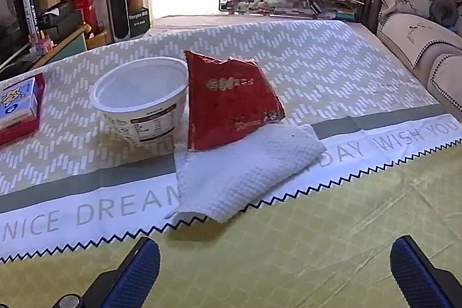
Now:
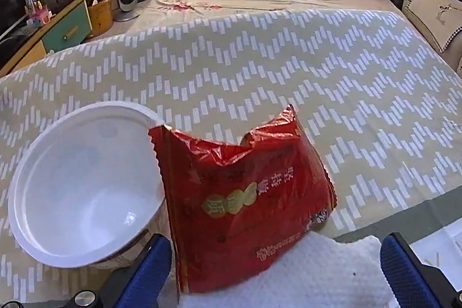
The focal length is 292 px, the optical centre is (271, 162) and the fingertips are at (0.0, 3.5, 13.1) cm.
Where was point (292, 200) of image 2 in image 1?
[254, 97]
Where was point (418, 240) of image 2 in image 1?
[342, 134]
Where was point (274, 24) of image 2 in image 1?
[248, 30]
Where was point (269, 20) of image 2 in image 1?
[245, 28]
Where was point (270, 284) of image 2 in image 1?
[243, 142]
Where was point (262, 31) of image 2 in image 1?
[240, 35]
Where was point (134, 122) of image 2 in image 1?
[167, 67]
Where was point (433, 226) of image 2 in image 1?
[355, 129]
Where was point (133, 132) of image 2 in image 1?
[166, 72]
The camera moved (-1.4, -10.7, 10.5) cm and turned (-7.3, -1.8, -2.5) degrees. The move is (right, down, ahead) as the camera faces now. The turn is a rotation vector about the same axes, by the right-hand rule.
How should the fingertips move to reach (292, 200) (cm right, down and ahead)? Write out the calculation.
Same point in image 1: (254, 97)
Lens distortion: small
Without the rotation = (254, 97) rotated by (7.3, 1.8, 2.5) degrees = (267, 56)
Disparity in y = 56 - 200 = -144 px
Pixels from centre = 56 - 162 = -106 px
Depth = (focal length * move down - pixels from centre * move ahead) / disparity = (292 * (-10.7) - (-106) * 10.5) / (-144) = (-3124.4 - (-1113)) / (-144) = -2011.4 / (-144) = 14.0 cm
Right of the camera = (x - centre x) * depth / focal length = (292 - 271) * 14.0 / 292 = 1.0 cm
Down from the camera = (y - centre y) * depth / focal length = (200 - 162) * 14.0 / 292 = 1.8 cm
Offset = (right, down, depth) - fingertips = (1.0, 1.8, 14.0) - (0.0, 3.5, 13.1) = (1.0, -1.7, 0.9) cm
Between the fingers? maybe
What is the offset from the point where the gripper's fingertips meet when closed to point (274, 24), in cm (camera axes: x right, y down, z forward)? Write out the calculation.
Same point in image 1: (248, 30)
Lens distortion: too large to triangulate
Estimated depth ~ 26.9 cm
Right of the camera ~ 0.3 cm
Down from the camera ~ -13.7 cm
Offset = (right, down, depth) - fingertips = (0.3, -13.7, 26.9) - (0.0, 3.5, 13.1) = (0.3, -17.2, 13.8) cm
Between the fingers? no
